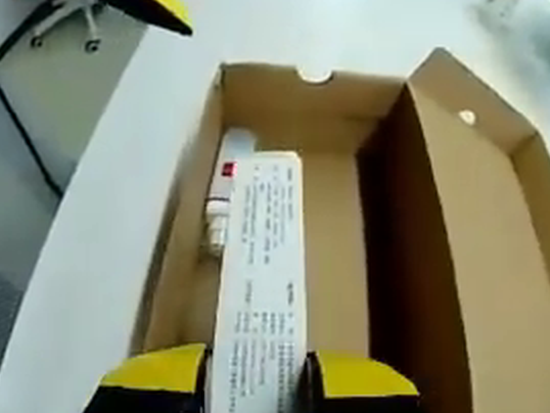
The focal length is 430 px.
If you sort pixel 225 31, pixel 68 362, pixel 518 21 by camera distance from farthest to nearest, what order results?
pixel 518 21 → pixel 225 31 → pixel 68 362

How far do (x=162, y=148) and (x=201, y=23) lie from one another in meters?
0.237

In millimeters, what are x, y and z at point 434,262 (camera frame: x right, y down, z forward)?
(95, 35, 245)

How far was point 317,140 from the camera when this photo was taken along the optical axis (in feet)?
1.236

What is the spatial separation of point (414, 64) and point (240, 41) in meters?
0.221

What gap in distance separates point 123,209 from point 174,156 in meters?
0.071

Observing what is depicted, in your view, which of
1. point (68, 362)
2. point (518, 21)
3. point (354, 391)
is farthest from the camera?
point (518, 21)

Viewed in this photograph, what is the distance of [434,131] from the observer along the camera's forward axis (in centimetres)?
29.8

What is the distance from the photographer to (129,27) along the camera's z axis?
6.385ft

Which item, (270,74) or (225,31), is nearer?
(270,74)

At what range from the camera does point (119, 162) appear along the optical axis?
371 millimetres

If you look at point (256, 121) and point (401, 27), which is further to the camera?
point (401, 27)

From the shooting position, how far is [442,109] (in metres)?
0.332

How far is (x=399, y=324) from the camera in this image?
10.80 inches

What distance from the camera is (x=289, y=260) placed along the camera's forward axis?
14.0cm

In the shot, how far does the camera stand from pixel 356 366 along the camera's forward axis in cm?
10.5

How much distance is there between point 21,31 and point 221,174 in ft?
6.993

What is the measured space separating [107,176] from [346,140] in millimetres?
214

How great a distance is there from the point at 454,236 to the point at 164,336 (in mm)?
171

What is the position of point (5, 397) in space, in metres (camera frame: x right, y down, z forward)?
(-0.179, 0.138, 0.234)

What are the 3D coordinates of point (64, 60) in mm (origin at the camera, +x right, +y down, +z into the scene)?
(-979, -656, 1753)

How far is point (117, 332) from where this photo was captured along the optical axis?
0.910ft

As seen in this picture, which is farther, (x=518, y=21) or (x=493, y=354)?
(x=518, y=21)
